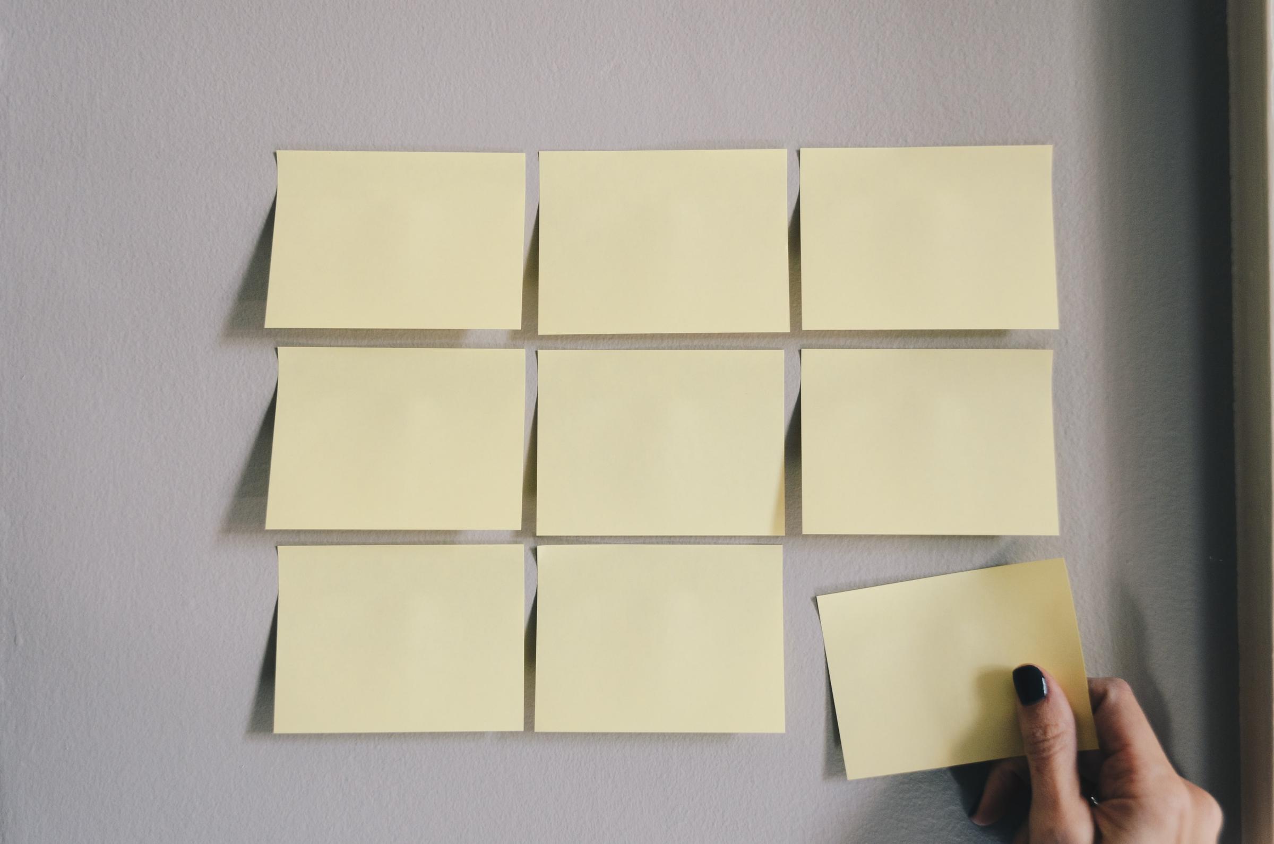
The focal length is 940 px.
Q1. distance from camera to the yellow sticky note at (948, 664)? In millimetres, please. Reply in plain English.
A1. The estimated depth of the yellow sticky note at (948, 664) from the camera is 375 millimetres.

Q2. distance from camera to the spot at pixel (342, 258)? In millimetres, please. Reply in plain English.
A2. The estimated depth of the spot at pixel (342, 258) from the camera is 377 millimetres.

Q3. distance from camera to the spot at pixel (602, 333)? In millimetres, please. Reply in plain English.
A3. The estimated depth of the spot at pixel (602, 333) from the camera is 378 millimetres.

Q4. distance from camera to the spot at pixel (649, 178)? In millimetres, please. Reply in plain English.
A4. The estimated depth of the spot at pixel (649, 178) from the camera is 378 millimetres.

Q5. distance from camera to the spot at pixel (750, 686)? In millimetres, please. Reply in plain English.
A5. The estimated depth of the spot at pixel (750, 686) from the camera is 375 millimetres.

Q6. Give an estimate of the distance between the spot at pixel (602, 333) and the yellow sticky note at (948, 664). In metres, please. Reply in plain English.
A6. The yellow sticky note at (948, 664) lies at a distance from the spot at pixel (602, 333) of about 0.192 metres.

